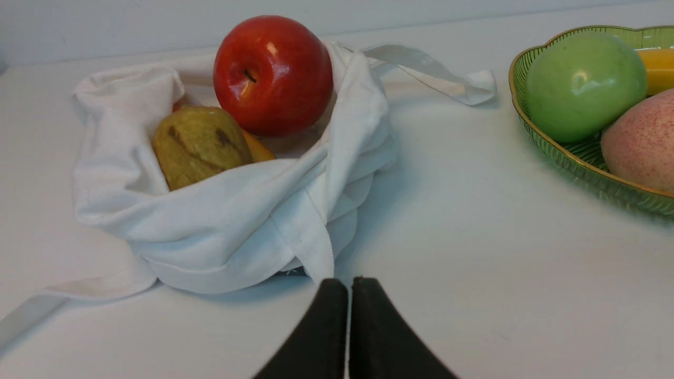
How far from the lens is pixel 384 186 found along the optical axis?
1.138 ft

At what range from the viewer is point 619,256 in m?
0.29

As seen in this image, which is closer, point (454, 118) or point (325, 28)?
point (454, 118)

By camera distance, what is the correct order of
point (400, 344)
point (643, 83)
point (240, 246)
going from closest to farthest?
point (400, 344), point (240, 246), point (643, 83)

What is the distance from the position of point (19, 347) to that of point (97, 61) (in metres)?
0.36

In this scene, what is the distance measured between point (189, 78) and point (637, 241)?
1.022 feet

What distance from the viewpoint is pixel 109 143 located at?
0.24 metres

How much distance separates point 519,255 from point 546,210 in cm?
4.8

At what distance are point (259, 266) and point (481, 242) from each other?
14.4 cm

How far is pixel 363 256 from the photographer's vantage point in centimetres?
29.9

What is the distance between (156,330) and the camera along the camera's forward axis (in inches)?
10.48

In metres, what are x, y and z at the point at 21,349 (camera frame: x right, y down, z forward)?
(-0.173, 0.084, 0.260)

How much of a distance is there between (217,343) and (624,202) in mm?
278

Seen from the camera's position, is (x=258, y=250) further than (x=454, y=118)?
No

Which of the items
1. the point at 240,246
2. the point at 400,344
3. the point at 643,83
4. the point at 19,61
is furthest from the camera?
the point at 19,61

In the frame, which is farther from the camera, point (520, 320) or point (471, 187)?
point (471, 187)

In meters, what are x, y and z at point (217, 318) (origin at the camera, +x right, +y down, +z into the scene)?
(-0.069, 0.070, 0.270)

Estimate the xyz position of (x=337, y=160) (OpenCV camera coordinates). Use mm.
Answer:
(-1, -16, 224)

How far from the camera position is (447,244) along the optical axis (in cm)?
30.4

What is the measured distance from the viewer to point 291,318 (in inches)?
10.55

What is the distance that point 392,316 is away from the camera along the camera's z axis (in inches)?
3.73

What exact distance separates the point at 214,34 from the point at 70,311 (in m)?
0.36

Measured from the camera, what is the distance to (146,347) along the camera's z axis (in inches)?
10.18
